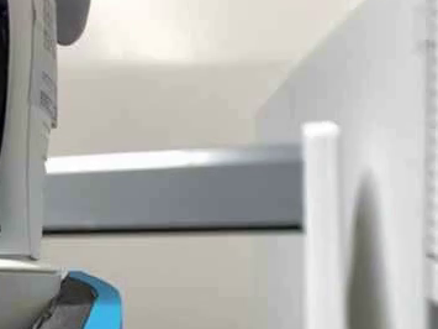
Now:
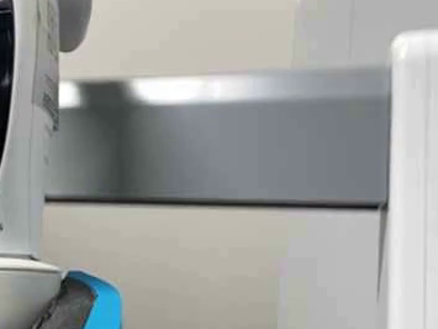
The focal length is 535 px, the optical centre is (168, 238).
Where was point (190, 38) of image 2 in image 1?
[172, 136]
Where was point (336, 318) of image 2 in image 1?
out of view
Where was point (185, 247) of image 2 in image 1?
[171, 313]
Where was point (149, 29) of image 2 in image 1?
[138, 128]
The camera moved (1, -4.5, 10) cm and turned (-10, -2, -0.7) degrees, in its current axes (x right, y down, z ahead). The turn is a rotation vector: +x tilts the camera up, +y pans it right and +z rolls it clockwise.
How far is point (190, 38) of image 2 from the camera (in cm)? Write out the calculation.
In image 1: (172, 136)
Lens distortion: small
Corrected for the turn = (172, 136) rotated by (10, 2, 0.7) degrees = (193, 35)
Shift in x = 193 - 190 = 3 px, too small to triangulate
Estimated depth ≈ 76.6 cm
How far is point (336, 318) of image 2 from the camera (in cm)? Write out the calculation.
In image 1: out of view, so can't triangulate
Estimated depth ≈ 34.6 cm
